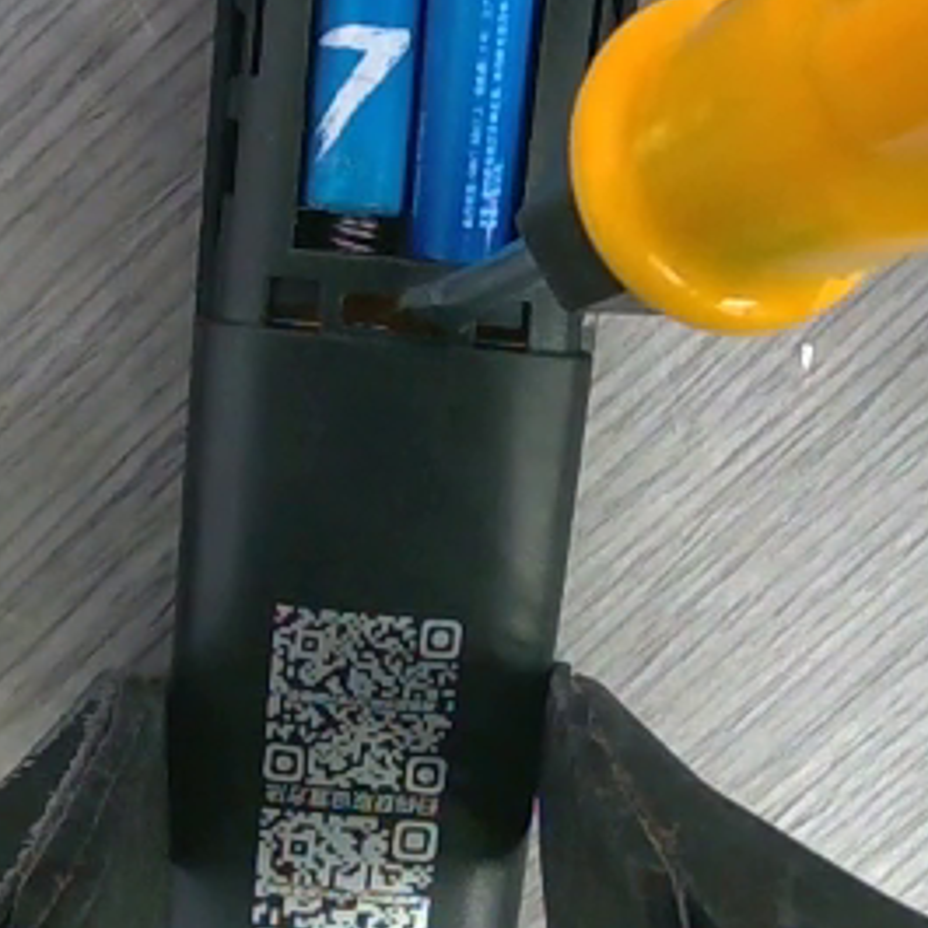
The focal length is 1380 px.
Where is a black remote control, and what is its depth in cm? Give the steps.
Pixel: (369, 569)
Edge pixels: (191, 400), (582, 428)
Size in pixels = √((582 − 191)² + (428 − 400)²) = 392 px
True size ≈ 3.8 cm
Depth = focal length × true size / size in pixels = 1380 × 3.8 / 392 = 13.4 cm
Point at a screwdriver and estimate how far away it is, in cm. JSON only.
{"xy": [478, 295], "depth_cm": 12.6}
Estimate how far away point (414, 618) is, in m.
0.14
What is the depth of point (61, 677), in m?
0.15
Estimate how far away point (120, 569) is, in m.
0.15
